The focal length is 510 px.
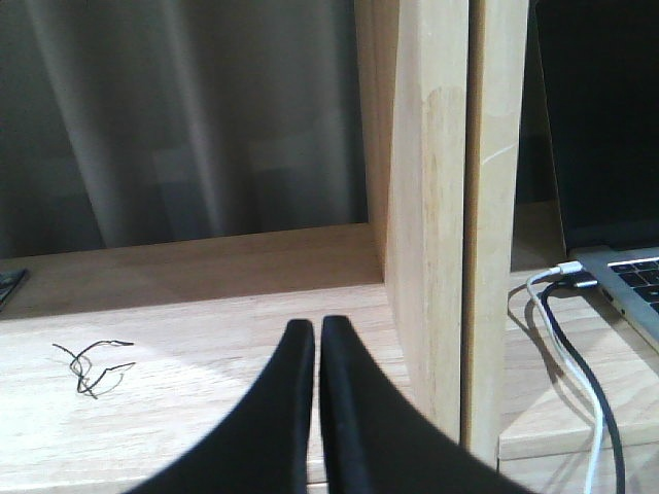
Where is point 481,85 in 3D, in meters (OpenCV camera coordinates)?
(0.067, -0.057, 0.210)

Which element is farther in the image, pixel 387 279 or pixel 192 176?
pixel 192 176

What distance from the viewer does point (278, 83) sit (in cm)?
58.5

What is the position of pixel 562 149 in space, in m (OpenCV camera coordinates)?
(0.211, -0.065, 0.443)

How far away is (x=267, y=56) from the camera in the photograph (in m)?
0.571

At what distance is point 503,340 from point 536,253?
0.236m

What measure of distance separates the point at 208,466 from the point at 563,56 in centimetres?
47.0

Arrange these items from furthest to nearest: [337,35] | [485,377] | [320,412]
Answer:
1. [337,35]
2. [485,377]
3. [320,412]

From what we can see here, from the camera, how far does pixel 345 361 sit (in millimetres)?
93

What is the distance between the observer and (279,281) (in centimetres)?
46.7

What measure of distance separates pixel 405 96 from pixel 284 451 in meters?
0.212

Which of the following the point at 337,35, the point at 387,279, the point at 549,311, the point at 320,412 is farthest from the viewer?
the point at 337,35

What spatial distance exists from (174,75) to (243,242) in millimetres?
203

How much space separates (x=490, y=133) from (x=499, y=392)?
0.480 ft

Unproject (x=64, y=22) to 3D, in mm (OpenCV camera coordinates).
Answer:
(-265, -213, 538)

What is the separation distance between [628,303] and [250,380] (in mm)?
276

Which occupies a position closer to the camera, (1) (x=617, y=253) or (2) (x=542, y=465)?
(2) (x=542, y=465)

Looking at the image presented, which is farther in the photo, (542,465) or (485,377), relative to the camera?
(542,465)

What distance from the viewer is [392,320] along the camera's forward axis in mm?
397

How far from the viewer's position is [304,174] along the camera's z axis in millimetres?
630

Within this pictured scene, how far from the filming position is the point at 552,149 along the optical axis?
0.444 m

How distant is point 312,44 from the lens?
0.567 m

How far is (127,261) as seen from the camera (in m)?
0.540
